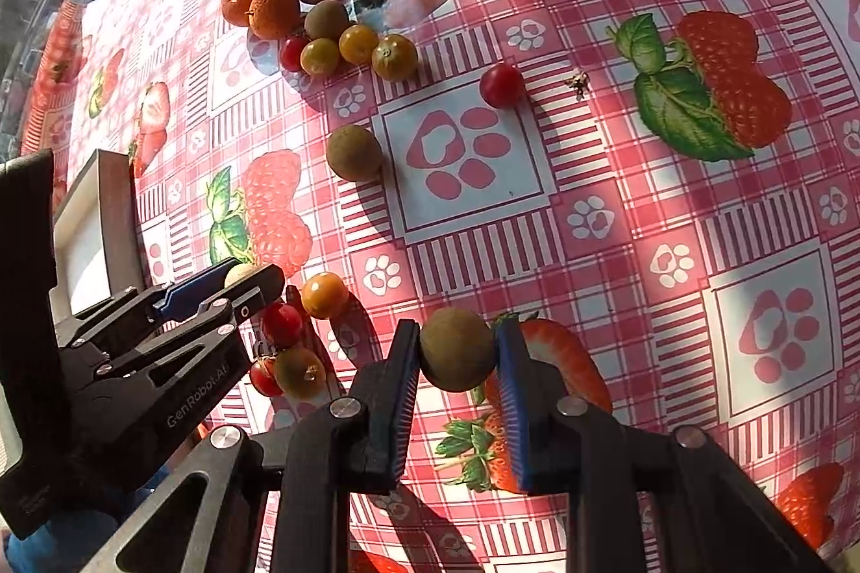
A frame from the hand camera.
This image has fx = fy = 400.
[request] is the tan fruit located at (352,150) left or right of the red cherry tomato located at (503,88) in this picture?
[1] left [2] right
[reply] [1]
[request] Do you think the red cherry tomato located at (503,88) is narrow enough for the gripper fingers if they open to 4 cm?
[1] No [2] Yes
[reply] [2]
